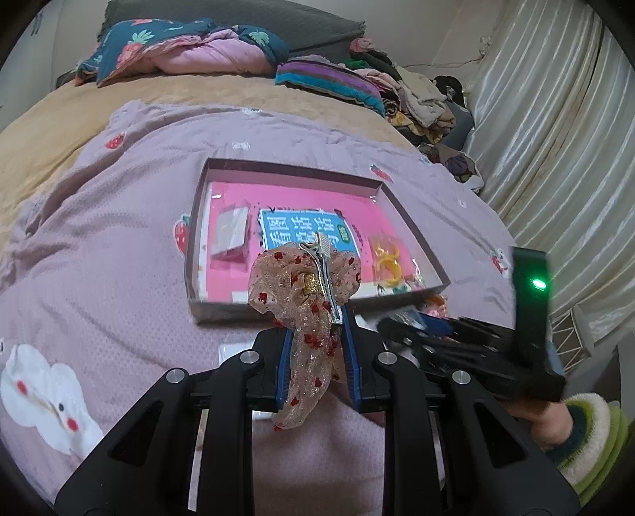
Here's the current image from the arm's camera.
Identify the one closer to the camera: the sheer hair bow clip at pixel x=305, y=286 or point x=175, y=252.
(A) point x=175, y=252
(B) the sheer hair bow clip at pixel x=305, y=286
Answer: B
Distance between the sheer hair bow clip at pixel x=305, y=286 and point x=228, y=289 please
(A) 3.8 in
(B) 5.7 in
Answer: B
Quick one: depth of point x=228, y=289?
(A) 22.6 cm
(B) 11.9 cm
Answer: A
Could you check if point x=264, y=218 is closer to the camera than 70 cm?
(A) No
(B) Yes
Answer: B
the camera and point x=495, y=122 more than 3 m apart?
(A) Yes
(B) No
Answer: B
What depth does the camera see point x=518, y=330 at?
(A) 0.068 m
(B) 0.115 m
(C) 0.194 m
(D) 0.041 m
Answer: B
